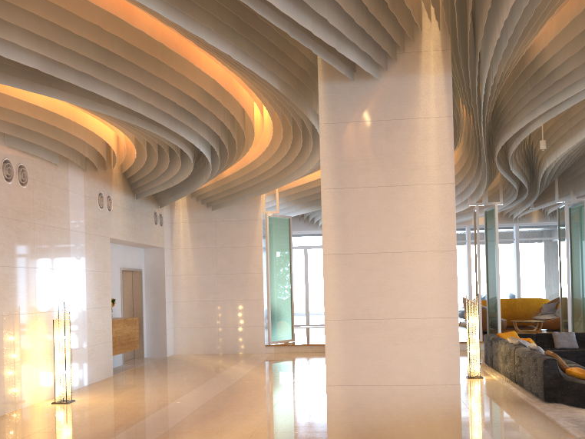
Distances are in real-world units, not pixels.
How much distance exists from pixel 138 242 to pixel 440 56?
30.5ft

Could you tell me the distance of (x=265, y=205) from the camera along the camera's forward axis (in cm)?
1684

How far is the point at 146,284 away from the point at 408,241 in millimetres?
10859

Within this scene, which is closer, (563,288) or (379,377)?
(379,377)

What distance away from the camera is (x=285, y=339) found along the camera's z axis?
16.9 metres

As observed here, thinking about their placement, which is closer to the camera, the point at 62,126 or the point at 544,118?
the point at 544,118

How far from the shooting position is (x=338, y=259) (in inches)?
255

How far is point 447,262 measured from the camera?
6372 mm

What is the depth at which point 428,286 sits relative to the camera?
637cm

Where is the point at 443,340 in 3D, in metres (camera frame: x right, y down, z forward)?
(1.41, 1.13, 6.31)

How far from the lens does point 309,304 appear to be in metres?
23.7

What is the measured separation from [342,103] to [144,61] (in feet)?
6.54

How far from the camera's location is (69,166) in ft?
36.7

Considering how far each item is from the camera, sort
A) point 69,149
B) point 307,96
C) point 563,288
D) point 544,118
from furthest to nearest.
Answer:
point 563,288, point 69,149, point 544,118, point 307,96

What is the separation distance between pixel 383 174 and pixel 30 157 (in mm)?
5760

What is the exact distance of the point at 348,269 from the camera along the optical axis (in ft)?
21.2

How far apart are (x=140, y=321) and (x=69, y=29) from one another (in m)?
11.0

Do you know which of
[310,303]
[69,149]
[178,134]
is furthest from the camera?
[310,303]

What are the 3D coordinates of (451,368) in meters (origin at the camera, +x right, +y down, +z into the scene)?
(1.48, 1.39, 6.27)

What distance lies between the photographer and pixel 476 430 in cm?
714

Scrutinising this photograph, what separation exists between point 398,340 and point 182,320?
10984mm

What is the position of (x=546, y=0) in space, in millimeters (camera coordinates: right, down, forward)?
(2017, -1725, 5629)

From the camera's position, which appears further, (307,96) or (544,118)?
(544,118)
